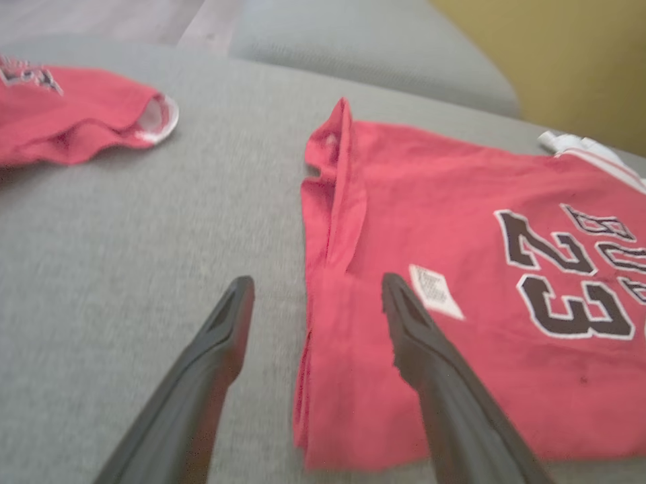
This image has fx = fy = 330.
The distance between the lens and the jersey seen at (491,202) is 24.5 centimetres.
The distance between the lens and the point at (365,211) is 19.7 centimetres.
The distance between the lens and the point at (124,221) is 17.4 centimetres.
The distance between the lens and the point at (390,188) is 22.7 centimetres.
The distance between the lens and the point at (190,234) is 17.8 centimetres.
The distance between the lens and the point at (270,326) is 15.7 centimetres.
